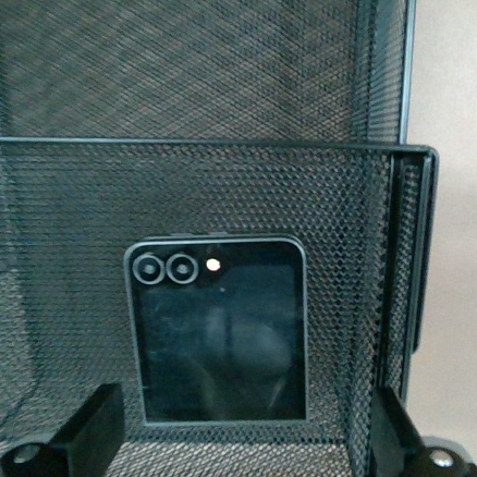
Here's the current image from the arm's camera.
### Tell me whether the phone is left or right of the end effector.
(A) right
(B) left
(B) left

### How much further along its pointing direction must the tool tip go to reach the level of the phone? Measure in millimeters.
9mm

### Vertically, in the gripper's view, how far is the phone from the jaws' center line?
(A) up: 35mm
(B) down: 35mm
(A) up: 35mm

